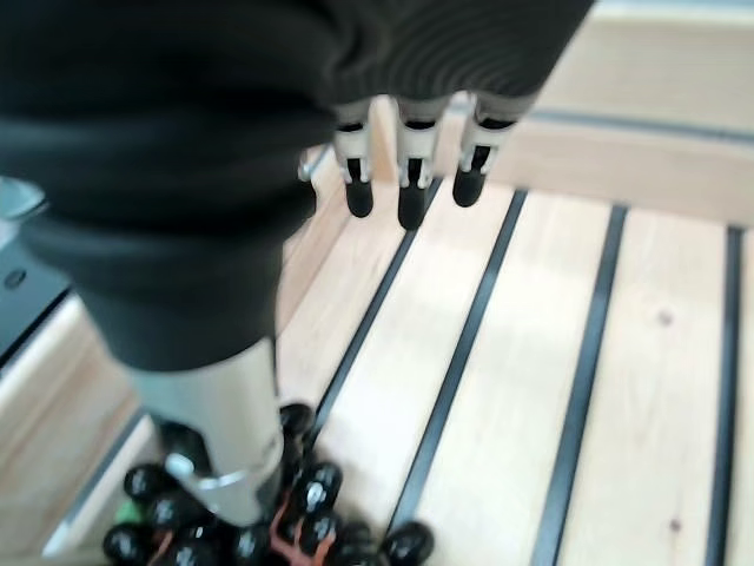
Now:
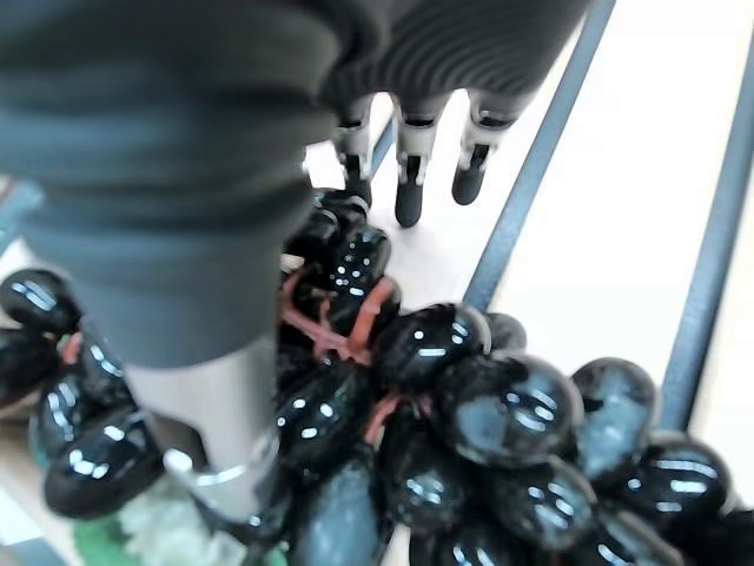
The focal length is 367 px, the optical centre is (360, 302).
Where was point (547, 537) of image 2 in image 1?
out of view
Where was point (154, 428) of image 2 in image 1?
on the gripper
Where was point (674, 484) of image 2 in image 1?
out of view
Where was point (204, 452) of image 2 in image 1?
on the gripper
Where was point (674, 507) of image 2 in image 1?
out of view
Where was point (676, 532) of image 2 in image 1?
out of view
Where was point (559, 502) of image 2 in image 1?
out of view
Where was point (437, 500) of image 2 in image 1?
out of view
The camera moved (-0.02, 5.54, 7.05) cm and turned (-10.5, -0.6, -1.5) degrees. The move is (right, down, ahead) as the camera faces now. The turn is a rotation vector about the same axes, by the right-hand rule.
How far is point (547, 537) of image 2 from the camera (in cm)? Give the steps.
Same point in image 1: out of view, so can't triangulate
Depth by eye: about 7.5 cm
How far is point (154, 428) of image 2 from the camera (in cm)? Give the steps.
Same point in image 1: it moves with the camera, so can't triangulate
Depth by eye: about 7.1 cm
